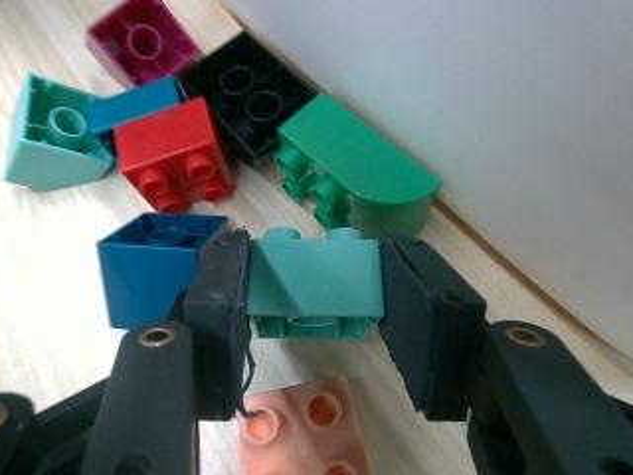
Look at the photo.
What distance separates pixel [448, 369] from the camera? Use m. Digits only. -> 0.077
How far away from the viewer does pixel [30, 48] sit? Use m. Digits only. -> 0.195
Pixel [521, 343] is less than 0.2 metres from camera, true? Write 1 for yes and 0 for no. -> 1
